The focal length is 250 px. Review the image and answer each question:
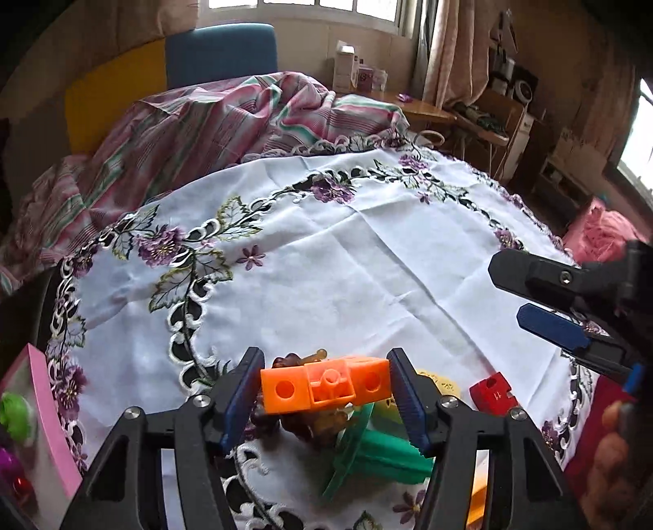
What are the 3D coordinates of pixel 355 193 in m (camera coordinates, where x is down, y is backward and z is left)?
(-0.130, -0.335, -0.044)

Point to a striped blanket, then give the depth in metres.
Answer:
(229, 122), 0.364 metres

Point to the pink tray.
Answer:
[44,412]

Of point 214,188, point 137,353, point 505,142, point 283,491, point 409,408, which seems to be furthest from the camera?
point 505,142

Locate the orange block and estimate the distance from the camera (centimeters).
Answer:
(324, 389), 9.9 centimeters

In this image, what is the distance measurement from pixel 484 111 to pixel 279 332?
1.877m

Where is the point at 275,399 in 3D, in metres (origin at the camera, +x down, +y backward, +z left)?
(0.046, -0.093, 0.020)

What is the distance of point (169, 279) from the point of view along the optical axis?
0.736 feet

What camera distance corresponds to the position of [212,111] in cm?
35.1

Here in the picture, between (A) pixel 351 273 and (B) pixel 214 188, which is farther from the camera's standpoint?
(B) pixel 214 188

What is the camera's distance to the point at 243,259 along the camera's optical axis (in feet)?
0.818

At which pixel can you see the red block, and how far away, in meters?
(492, 392), 0.160 meters

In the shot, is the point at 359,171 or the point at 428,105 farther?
the point at 428,105

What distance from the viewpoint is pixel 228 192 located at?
1.027 feet

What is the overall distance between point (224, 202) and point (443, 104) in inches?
58.81

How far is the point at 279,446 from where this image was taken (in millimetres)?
147

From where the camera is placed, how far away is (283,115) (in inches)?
14.81

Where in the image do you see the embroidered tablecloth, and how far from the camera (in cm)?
[347,261], 25.7 cm

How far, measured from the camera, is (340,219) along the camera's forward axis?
294mm

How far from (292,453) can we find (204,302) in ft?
0.499

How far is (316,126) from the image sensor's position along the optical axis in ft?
1.298

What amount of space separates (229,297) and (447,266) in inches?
9.33
